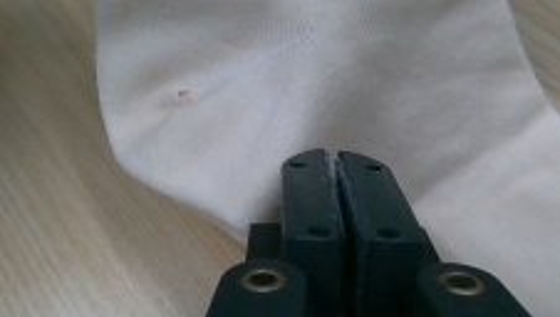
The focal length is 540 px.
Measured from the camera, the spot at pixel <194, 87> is 10.6 centimeters away.
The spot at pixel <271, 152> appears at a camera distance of 10.5 centimeters.
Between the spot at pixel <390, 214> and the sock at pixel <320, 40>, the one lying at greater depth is the sock at pixel <320, 40>.
